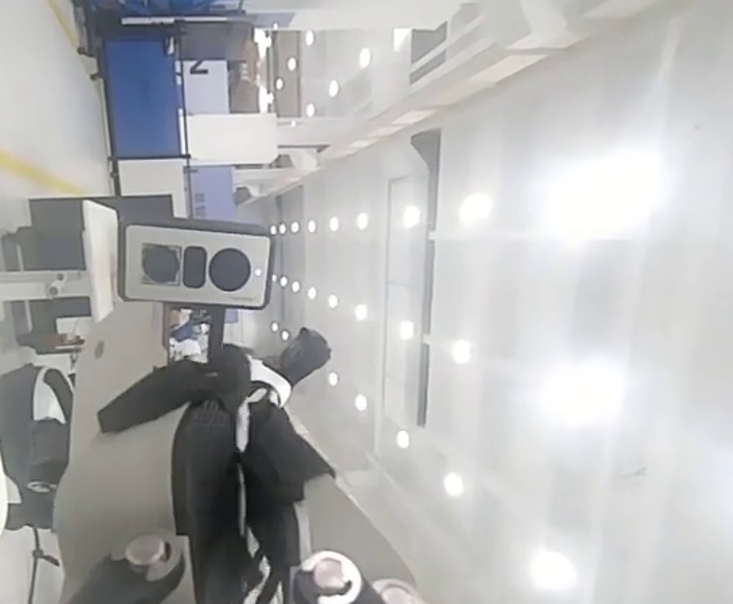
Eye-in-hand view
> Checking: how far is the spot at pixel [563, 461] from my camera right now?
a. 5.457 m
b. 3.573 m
a
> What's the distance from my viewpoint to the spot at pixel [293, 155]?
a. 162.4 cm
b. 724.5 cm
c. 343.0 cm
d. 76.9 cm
b
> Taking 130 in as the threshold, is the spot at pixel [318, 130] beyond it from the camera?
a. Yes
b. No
a
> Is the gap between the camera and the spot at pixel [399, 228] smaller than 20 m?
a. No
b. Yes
b
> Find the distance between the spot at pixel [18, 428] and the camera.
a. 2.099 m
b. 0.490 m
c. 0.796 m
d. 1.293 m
a
